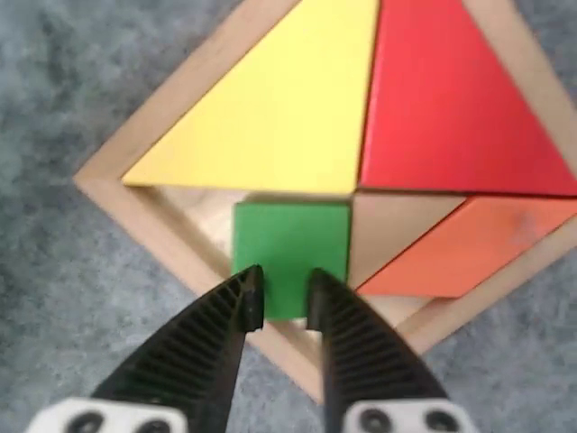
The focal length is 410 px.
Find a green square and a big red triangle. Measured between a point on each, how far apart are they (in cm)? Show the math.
Green square: at (291, 244), depth ≈ 13.1 cm
Big red triangle: at (441, 99), depth ≈ 11.7 cm
Difference in the image plane ≈ 6.0 cm
Depth difference = 13.1 - 11.7 = 1.4 cm
Distance = √(difference in the image plane² + depth difference²) = √(6.0² + 1.4²) = 6.2 cm
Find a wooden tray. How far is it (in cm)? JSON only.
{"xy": [152, 232], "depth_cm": 13.1}
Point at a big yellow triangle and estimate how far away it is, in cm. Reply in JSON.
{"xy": [279, 99], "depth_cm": 11.7}
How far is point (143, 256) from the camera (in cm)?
14.1
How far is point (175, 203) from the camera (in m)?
0.134
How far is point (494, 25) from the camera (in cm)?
11.2
